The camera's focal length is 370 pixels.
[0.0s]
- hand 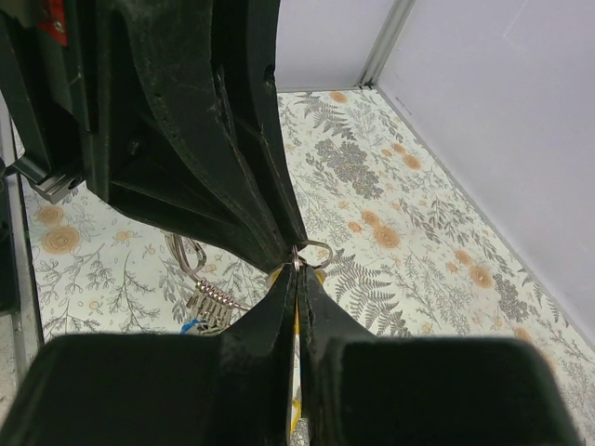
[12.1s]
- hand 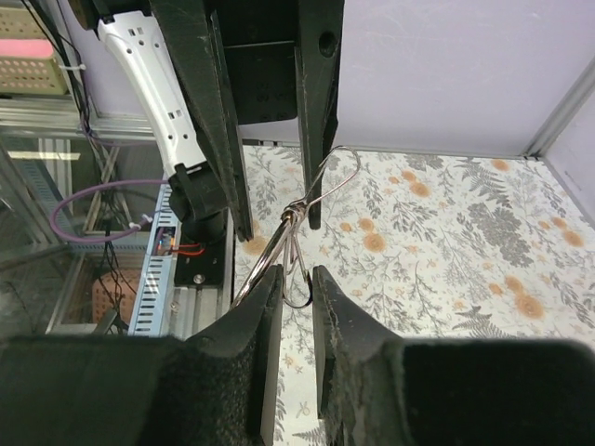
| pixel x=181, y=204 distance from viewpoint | 0.471 m |
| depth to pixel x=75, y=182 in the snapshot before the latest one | 0.131 m |
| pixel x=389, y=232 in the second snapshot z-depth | 0.637 m |
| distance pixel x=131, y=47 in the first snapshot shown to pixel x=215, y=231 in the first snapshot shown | 0.092 m |
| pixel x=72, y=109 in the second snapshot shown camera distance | 0.738 m |
